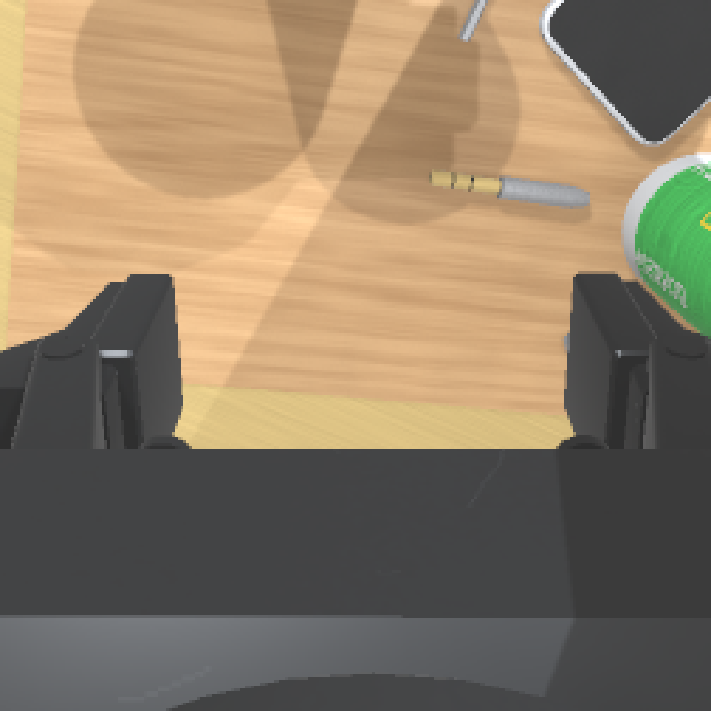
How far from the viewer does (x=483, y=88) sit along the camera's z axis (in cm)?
37.2

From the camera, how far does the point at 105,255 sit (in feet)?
1.26

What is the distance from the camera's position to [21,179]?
1.209 ft

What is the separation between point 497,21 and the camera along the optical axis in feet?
1.18

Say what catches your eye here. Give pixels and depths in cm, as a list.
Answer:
- plug (514, 190): 38.2 cm

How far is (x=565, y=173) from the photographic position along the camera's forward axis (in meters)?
0.39

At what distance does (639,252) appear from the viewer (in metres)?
0.39

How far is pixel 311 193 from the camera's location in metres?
0.38

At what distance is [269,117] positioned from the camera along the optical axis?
0.37 m
